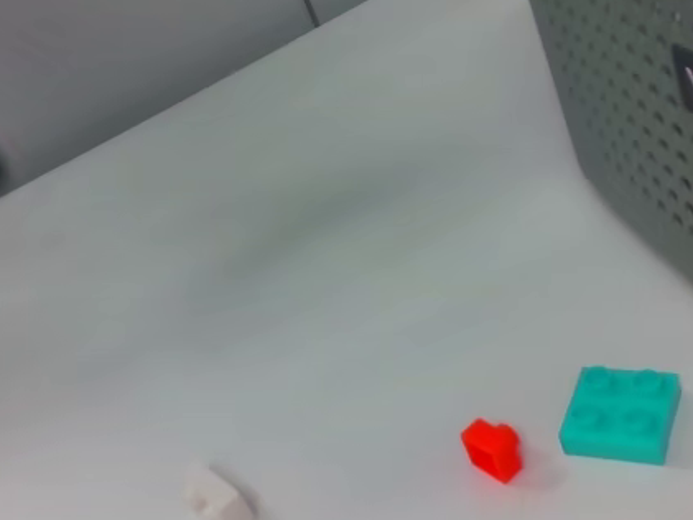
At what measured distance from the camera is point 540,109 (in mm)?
499

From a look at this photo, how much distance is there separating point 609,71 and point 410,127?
0.204 metres

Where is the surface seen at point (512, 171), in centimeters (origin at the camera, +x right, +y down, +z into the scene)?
(7.7, -4.1, 46.8)

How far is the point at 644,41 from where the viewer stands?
30.3cm

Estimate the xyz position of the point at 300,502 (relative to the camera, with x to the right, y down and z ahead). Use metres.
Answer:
(-0.017, 0.088, 0.359)

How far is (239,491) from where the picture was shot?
374 mm

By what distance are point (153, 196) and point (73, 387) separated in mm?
154

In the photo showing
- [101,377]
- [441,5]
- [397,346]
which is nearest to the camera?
[397,346]

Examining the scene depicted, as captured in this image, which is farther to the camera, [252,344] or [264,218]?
[264,218]

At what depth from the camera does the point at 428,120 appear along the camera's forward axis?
0.531 metres

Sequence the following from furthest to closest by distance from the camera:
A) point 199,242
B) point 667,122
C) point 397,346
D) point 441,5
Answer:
point 441,5
point 199,242
point 397,346
point 667,122

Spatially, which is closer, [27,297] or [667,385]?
[667,385]

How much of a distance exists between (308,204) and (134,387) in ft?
0.433

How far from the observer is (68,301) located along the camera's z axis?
1.733 ft

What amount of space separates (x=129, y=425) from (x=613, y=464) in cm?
20.8

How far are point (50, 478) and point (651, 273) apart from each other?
0.259 meters

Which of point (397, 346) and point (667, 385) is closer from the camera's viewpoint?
point (667, 385)

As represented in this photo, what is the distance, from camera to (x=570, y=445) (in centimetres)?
32.9

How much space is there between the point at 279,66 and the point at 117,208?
0.151m

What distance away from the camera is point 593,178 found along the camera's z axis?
1.346ft

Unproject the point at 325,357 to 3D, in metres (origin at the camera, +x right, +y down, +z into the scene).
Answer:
(-0.009, 0.041, 0.416)

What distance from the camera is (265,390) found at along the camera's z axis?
0.414m

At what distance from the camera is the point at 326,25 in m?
0.683
